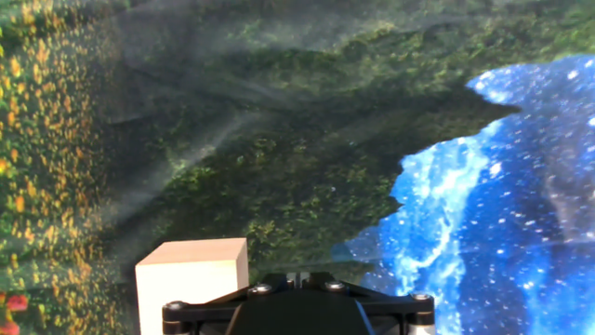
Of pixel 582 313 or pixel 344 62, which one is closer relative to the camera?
pixel 344 62

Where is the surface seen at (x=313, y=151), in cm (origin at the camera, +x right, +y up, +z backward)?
(0.9, 1.6, -30.4)

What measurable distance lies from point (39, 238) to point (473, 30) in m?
0.345

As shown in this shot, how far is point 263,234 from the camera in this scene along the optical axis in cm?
31.0

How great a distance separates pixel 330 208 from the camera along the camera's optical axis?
309 mm

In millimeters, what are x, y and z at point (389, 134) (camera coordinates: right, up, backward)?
(64, 28, -303)

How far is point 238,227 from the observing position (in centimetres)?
30.9

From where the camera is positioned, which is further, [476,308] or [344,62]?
[476,308]

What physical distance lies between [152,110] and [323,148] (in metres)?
0.124

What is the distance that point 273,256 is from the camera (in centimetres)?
31.2

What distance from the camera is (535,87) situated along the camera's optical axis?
301 mm

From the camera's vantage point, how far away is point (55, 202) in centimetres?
30.5

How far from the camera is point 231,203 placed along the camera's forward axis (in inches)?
12.10

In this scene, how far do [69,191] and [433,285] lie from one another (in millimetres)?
276

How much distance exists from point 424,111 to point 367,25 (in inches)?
2.86

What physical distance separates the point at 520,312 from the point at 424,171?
0.131m

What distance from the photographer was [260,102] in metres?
0.300

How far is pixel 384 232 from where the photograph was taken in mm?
311

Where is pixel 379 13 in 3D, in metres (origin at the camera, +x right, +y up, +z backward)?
(0.055, 0.112, -0.295)

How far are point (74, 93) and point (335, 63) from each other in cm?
18.6
